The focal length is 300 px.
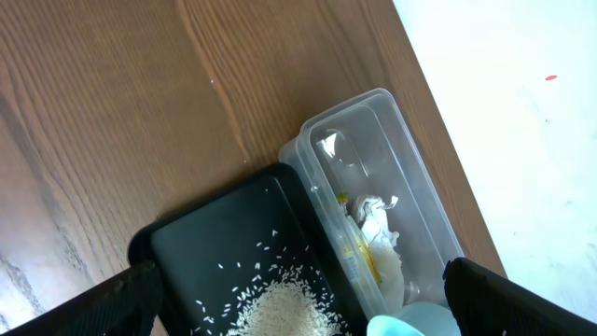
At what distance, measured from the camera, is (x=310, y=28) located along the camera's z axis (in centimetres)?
43.1

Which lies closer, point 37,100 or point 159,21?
point 37,100

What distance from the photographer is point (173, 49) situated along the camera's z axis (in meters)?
0.34

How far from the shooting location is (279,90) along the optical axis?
39.8 centimetres

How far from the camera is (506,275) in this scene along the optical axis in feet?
1.81

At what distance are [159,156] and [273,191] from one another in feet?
0.44

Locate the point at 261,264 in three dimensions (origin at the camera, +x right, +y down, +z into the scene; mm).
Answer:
(-46, 113, 358)

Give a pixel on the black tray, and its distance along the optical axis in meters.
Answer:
(206, 244), 0.334 meters

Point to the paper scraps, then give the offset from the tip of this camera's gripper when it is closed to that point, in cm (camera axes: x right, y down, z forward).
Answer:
(378,219), offset (10.0, 3.2, 29.4)

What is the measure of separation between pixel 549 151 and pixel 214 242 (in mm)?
463

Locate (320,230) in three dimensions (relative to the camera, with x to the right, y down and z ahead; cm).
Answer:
(2.3, 7.3, 36.3)

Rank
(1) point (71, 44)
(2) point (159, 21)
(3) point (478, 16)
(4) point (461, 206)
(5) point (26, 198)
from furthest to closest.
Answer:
(4) point (461, 206) → (3) point (478, 16) → (2) point (159, 21) → (1) point (71, 44) → (5) point (26, 198)

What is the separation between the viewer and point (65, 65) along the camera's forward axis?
0.981 ft

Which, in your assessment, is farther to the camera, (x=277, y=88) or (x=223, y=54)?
(x=277, y=88)

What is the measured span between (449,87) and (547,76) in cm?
13.3

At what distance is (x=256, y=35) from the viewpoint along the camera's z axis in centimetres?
39.3

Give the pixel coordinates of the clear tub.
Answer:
[373, 150]

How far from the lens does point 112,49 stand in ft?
1.04

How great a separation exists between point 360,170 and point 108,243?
0.31 meters

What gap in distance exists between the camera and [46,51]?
0.29 meters
